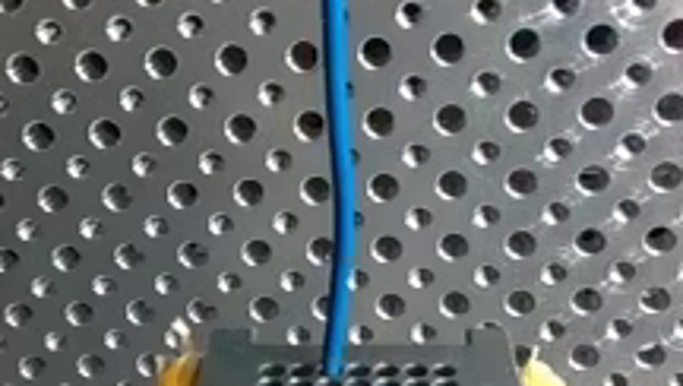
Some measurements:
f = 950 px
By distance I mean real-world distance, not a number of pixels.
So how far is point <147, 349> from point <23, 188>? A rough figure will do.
approximately 6 cm
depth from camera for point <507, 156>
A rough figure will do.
approximately 27 cm
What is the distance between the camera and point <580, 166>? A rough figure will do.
approximately 27 cm
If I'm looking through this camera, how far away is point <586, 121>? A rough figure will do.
approximately 27 cm
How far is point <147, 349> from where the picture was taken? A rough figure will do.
approximately 31 cm
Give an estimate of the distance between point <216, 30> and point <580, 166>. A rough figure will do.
approximately 11 cm
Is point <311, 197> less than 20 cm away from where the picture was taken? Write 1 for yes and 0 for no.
0
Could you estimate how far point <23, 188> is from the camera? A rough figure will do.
approximately 29 cm
